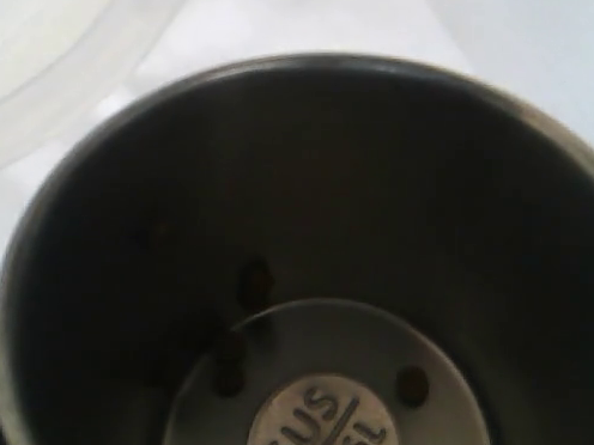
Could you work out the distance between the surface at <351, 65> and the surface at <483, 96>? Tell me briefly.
Around 2.2 cm, point to point.

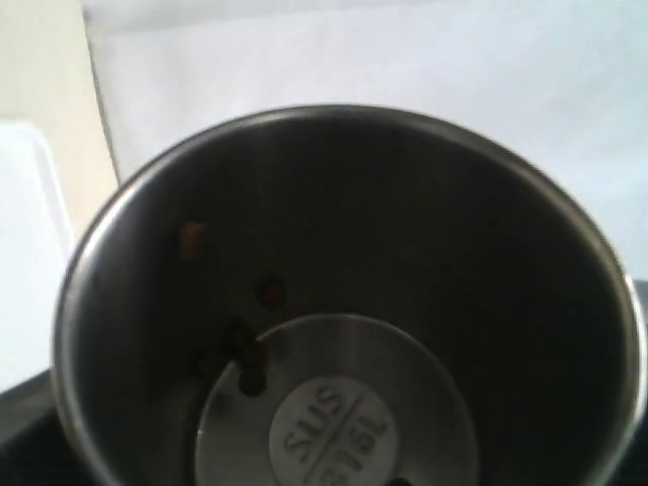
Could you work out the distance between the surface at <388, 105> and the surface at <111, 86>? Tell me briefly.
Around 34.5 cm, point to point.

